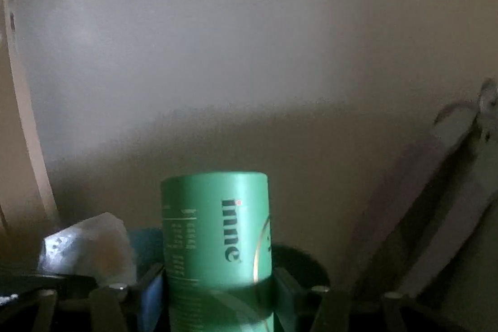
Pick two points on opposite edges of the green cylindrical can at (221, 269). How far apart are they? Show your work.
Real size ≈ 3.9 cm
Edges: (166, 272), (271, 267)
Size in the image = sqrt((271 - 166)^2 + (272 - 267)^2) = 105 px
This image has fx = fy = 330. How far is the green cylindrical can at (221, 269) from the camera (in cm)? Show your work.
Distance = focal length * real size / size in the image = 330 * 3.9 / 105 = 12.3 cm
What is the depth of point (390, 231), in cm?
32.8
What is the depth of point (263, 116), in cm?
47.1
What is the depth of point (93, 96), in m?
0.53
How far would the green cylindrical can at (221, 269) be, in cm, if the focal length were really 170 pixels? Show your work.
Distance = focal length * real size / size in the image = 170 * 3.9 / 105 = 6.3 cm
